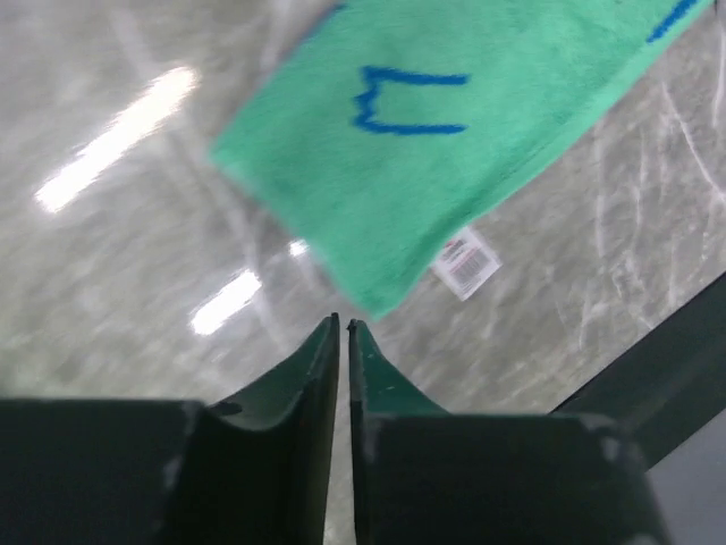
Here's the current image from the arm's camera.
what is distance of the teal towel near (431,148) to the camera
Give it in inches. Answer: 8.5 in
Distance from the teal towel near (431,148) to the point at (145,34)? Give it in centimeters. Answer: 13.3 cm
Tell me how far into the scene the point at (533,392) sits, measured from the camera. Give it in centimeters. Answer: 30.3 cm
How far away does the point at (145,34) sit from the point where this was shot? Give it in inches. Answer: 7.0 in
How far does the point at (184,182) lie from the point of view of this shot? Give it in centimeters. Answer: 20.1 cm
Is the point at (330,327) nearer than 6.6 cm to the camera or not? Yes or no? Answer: no
